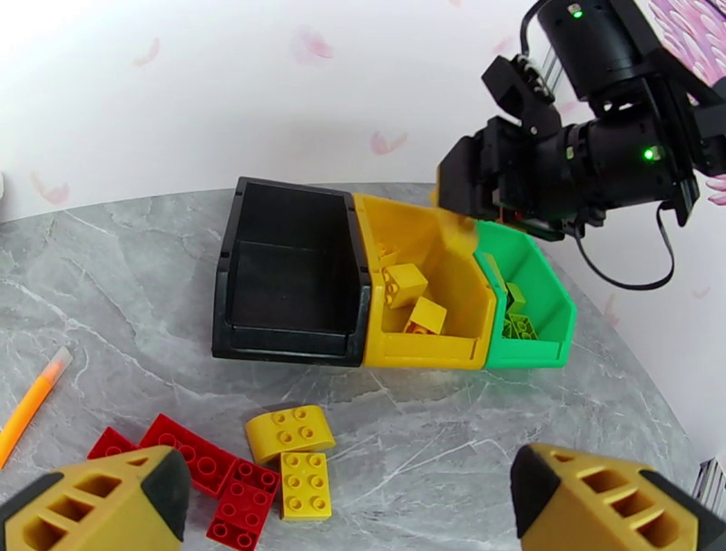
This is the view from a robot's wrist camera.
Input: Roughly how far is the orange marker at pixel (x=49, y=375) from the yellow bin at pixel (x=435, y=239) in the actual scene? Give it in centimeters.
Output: Approx. 42.4 cm.
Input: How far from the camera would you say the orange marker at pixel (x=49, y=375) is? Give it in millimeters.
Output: Approx. 223 mm.
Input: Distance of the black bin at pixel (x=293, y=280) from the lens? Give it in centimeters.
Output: Approx. 39.1 cm.
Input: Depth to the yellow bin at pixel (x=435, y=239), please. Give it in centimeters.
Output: Approx. 44.1 cm.
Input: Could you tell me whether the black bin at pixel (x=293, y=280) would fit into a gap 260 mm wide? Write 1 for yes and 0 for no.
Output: 1
